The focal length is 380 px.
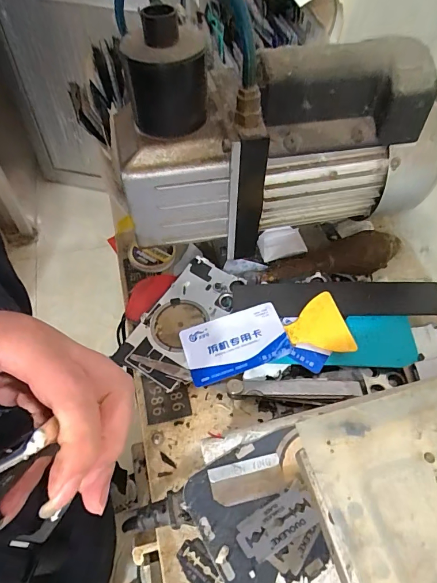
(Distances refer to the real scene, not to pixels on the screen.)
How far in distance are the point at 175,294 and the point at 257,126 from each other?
163mm

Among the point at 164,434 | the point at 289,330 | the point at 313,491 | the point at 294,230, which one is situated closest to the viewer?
the point at 313,491

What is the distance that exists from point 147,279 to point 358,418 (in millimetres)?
258

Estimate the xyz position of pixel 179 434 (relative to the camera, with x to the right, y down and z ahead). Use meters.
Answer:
(-0.031, 0.111, 0.289)

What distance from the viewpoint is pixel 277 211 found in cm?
32.9

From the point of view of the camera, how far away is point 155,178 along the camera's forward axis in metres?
0.278

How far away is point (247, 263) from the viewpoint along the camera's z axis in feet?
1.216

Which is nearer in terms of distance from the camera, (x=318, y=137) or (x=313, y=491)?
(x=313, y=491)

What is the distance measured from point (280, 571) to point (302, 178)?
0.884ft

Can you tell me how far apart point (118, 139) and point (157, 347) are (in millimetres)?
169

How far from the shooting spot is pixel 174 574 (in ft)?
0.770

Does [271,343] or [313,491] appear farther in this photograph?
[271,343]

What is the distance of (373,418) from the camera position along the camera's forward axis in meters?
0.168

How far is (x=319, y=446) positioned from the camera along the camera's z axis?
0.523 ft

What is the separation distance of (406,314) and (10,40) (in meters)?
1.721

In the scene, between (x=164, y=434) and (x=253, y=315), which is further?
(x=253, y=315)

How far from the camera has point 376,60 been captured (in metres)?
0.287

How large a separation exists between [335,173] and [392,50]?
92 millimetres

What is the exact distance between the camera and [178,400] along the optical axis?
1.001 feet

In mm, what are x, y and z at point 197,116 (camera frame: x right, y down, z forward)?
(-16, -126, 279)

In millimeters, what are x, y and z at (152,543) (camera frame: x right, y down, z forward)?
(-53, 204, 296)

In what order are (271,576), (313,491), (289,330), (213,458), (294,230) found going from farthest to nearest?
(294,230), (289,330), (213,458), (271,576), (313,491)

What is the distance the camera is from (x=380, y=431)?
16.4cm
